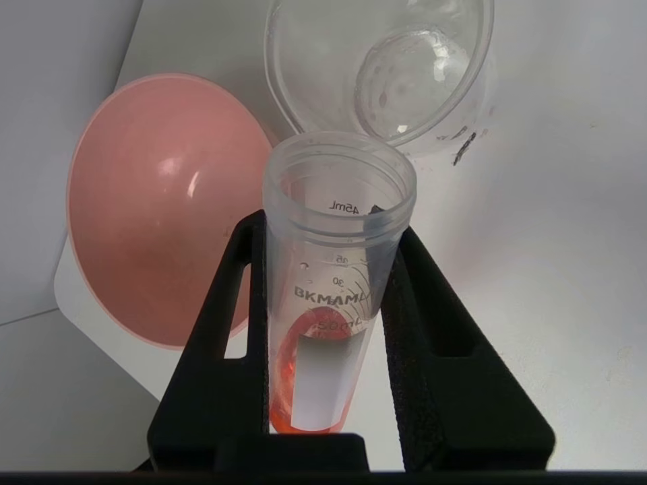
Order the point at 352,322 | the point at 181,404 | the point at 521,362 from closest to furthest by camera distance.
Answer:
the point at 181,404 < the point at 352,322 < the point at 521,362

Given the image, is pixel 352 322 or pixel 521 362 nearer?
pixel 352 322

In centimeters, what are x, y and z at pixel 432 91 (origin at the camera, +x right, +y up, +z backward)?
(6.0, 8.5, -24.9)

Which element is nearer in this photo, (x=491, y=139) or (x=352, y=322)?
(x=352, y=322)

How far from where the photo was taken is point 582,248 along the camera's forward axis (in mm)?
235

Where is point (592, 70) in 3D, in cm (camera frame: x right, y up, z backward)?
(13.1, 8.5, -22.4)

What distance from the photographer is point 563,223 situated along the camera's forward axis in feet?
0.777

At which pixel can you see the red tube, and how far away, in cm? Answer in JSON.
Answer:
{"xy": [335, 269], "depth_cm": 10.1}

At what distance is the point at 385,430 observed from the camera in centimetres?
28.5

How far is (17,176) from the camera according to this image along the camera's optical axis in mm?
289

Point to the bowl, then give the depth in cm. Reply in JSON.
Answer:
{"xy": [159, 209], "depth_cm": 29.2}

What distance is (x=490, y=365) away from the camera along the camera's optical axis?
76 mm

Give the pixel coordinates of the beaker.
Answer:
(382, 67)

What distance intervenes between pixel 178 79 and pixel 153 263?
0.427 ft

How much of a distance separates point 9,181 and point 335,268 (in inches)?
11.62

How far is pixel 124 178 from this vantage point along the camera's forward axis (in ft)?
0.894

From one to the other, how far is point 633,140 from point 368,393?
0.201 metres

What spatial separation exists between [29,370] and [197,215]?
0.873 feet

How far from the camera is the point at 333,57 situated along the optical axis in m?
0.266

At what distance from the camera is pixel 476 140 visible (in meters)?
0.246
